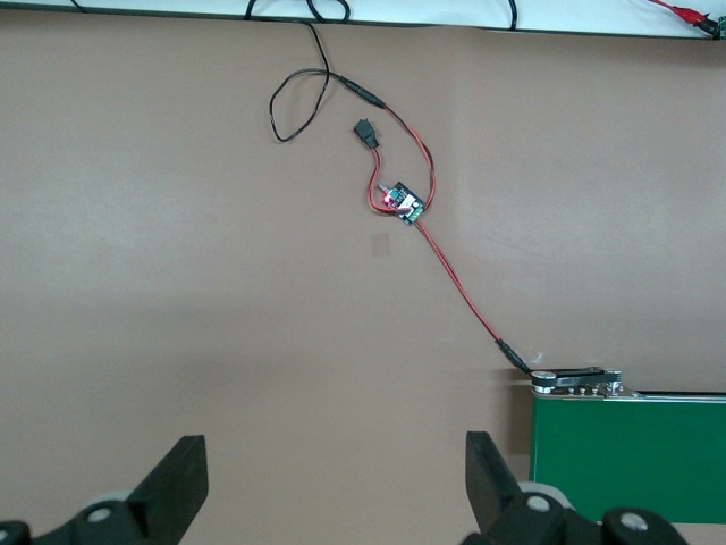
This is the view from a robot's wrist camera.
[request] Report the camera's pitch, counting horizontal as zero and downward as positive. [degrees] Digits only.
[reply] 88
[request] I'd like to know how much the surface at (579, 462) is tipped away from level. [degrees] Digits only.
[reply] 2
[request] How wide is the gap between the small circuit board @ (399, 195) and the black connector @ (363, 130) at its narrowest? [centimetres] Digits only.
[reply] 5.2
